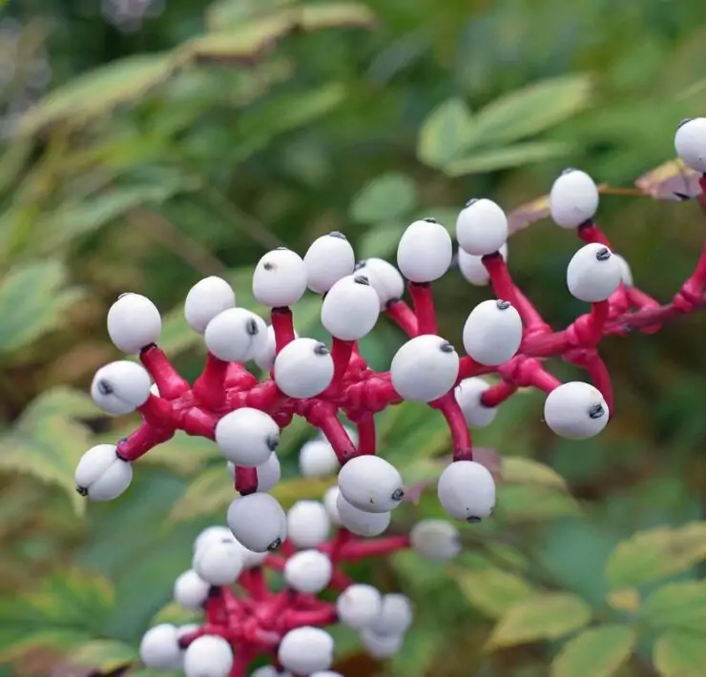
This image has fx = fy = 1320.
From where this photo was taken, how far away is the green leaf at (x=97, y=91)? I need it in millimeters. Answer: 297 millimeters.
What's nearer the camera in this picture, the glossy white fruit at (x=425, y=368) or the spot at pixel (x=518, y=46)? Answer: The glossy white fruit at (x=425, y=368).
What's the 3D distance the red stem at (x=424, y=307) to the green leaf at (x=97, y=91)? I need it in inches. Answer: 6.0 inches.
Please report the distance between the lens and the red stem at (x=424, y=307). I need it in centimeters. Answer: 17.1 centimeters.
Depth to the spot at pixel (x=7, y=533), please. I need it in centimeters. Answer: 31.5 centimeters.
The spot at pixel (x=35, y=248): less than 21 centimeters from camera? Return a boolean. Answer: False
